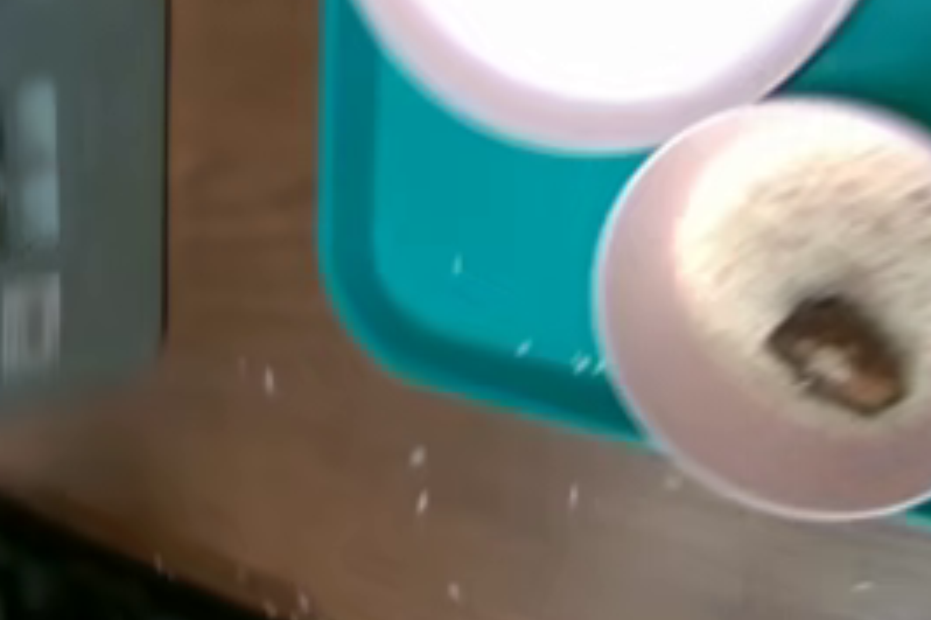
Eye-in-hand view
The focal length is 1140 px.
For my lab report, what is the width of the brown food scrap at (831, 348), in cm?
2.7 centimeters
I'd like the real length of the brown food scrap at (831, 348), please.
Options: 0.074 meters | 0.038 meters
0.038 meters
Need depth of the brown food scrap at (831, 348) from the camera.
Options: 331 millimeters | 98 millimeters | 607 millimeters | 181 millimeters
331 millimeters
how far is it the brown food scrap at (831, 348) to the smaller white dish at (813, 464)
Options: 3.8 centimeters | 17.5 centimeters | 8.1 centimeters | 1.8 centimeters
3.8 centimeters
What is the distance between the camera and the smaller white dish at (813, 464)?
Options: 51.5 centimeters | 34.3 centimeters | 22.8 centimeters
34.3 centimeters
